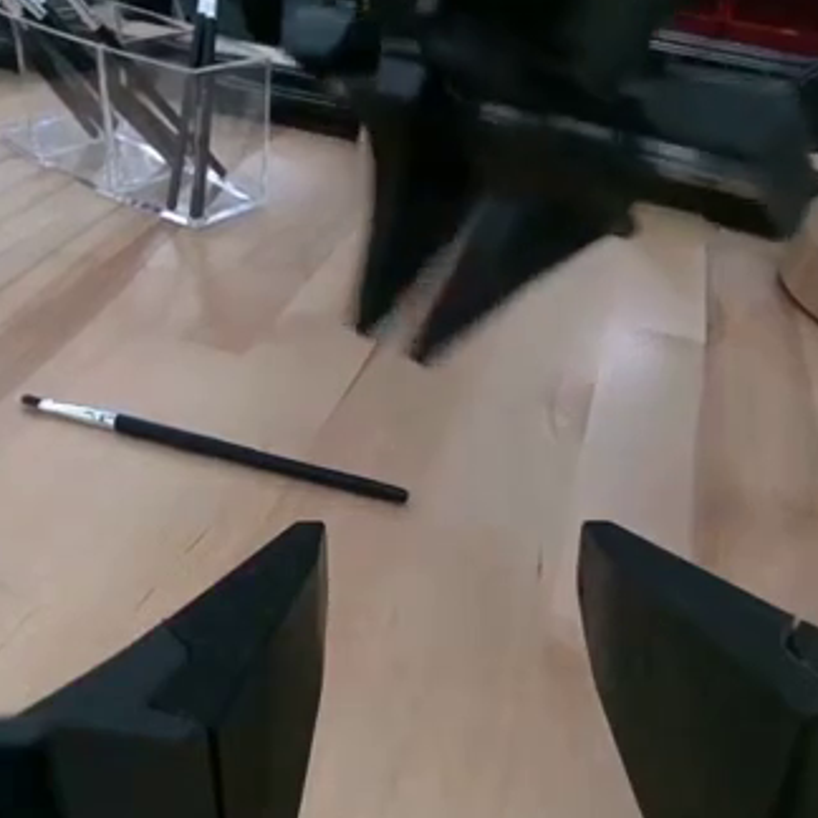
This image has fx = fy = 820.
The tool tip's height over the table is 10.6 cm.
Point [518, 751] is 0.0 cm above the table.
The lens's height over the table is 18.7 cm.
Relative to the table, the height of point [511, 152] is 11.3 cm.
